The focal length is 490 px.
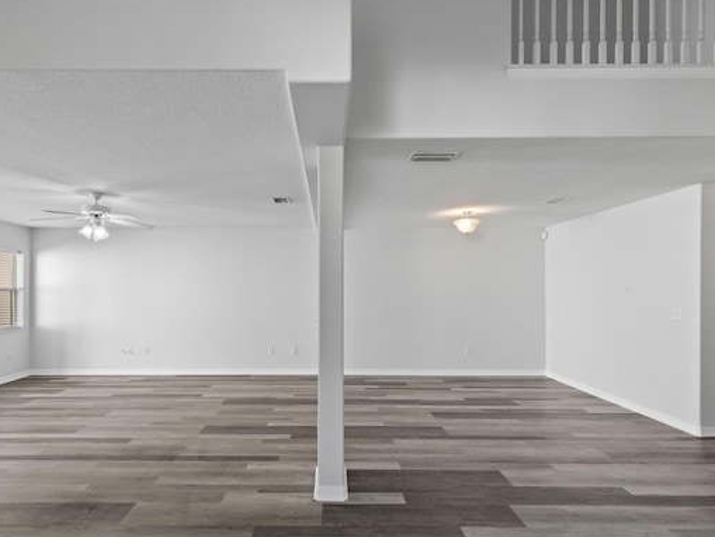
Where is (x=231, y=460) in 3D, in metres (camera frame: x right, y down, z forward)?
(-1.06, 1.60, 3.94)

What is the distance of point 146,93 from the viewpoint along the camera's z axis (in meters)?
2.49

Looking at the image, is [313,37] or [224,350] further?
[224,350]

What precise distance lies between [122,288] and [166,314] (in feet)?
2.76

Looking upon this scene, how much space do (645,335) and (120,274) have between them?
7.52 meters

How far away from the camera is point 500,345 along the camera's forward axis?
8.19m

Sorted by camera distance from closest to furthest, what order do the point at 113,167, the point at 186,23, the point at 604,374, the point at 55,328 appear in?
the point at 186,23
the point at 113,167
the point at 604,374
the point at 55,328

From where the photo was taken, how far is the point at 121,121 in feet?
9.50

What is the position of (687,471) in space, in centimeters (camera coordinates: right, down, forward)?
(258, 160, 398)

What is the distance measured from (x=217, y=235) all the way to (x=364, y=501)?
5.67 meters

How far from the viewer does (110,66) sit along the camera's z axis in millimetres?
2218

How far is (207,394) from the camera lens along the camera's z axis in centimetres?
641

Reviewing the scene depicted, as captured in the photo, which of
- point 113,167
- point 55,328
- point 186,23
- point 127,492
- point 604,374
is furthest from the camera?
point 55,328

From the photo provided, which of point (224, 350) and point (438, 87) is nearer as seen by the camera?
point (438, 87)

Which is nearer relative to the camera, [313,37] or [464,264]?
[313,37]

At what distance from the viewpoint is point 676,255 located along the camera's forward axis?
5296 millimetres

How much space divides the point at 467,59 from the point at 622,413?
454 cm

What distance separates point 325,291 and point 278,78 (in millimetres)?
1483

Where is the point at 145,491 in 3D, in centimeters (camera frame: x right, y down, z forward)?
(-151, 159, 331)

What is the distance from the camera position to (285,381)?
7307 millimetres

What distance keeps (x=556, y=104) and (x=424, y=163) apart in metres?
1.02

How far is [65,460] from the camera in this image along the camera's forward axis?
3.85 metres

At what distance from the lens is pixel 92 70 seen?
2225mm
